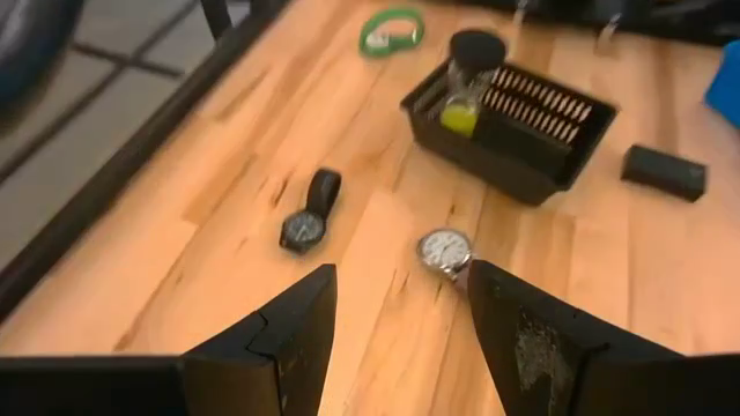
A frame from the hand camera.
Q: vertical gripper-frame offset to the small hourglass? Answer in inches.
A: up: 2.2
Q: How much more must the gripper move forward for its fingers to be level with the silver watch located at (445,250)? Answer in inches. Digits only.
A: 6.6
Q: What direction, left or right, puts the gripper in line with the black watch located at (308,220)?
A: left
